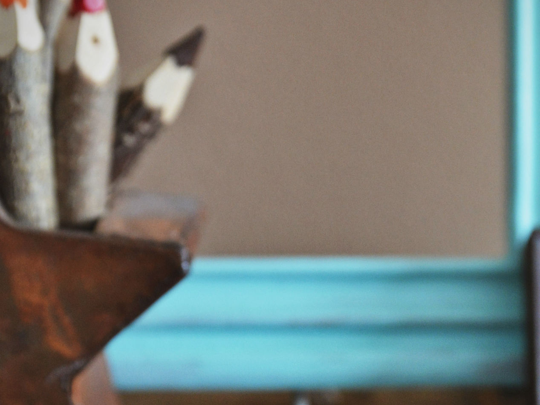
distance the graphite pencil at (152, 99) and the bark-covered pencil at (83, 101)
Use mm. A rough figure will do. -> 24 millimeters
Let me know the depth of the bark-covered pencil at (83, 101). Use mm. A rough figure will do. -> 273 millimeters
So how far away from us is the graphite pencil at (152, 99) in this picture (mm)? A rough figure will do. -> 290 millimeters
